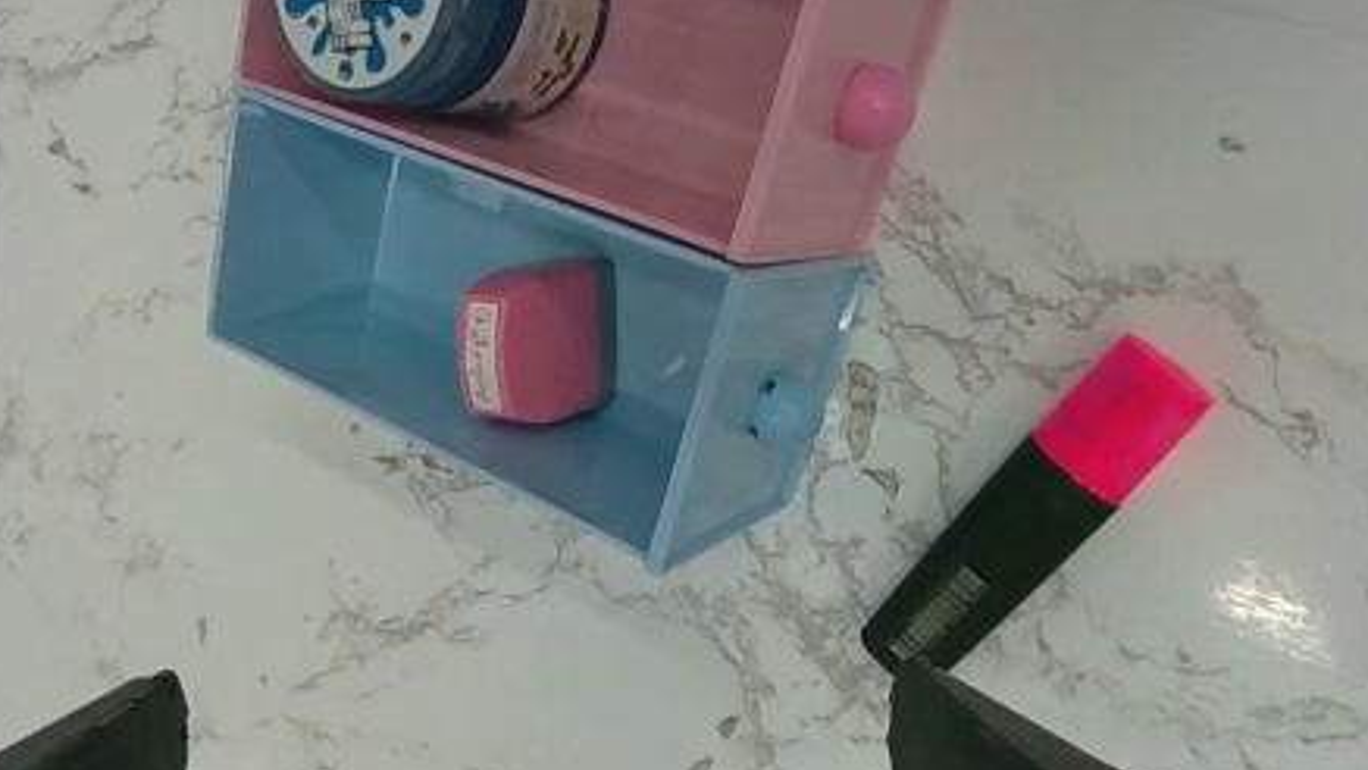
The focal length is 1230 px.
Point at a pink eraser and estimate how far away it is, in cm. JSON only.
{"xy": [540, 333], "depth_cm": 33.7}
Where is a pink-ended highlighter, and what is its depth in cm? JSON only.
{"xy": [1040, 499], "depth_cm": 29.8}
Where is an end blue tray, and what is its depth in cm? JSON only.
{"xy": [374, 258], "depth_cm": 41.3}
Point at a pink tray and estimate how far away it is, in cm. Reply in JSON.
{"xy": [737, 54], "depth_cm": 33.2}
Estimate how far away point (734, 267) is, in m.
0.267
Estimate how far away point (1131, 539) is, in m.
0.303
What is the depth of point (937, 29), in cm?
30.4
